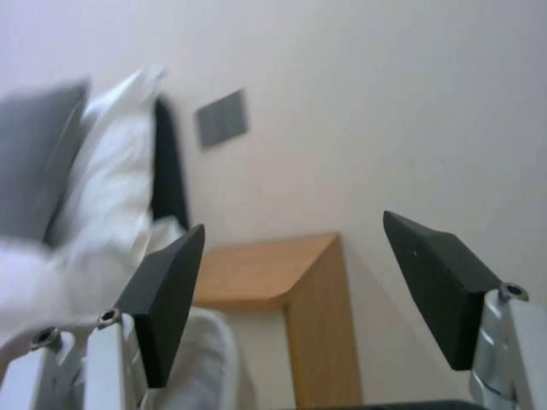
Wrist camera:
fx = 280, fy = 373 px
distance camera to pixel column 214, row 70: 809 mm.
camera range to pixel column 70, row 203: 716 mm.
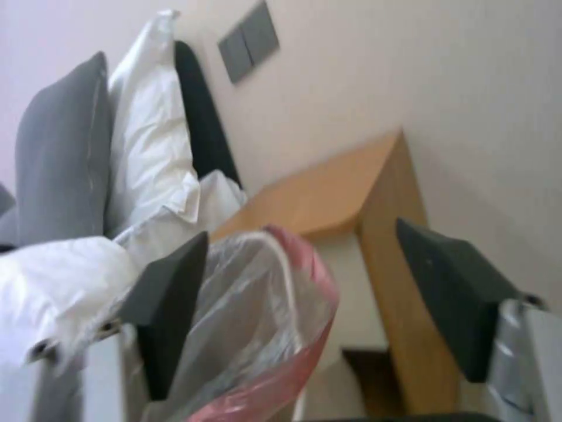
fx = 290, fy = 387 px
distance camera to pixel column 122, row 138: 736 mm.
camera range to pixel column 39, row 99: 683 mm.
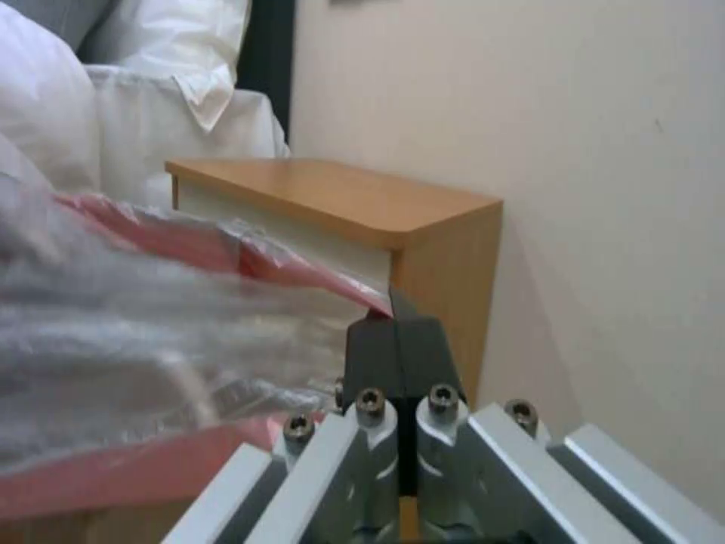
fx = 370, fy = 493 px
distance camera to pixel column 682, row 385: 478 mm.
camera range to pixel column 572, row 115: 512 mm.
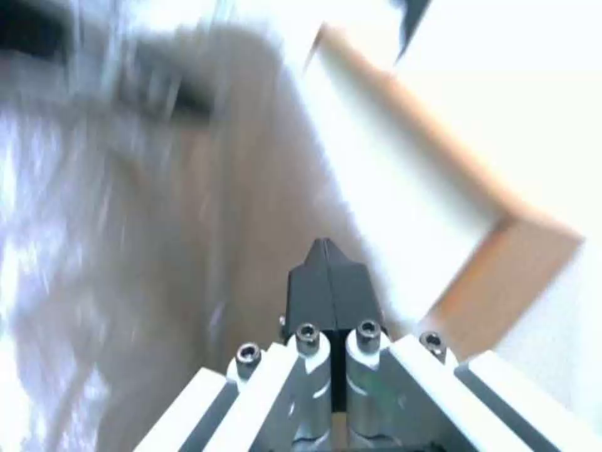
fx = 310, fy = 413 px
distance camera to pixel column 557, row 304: 506 mm.
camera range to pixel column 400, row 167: 378 mm.
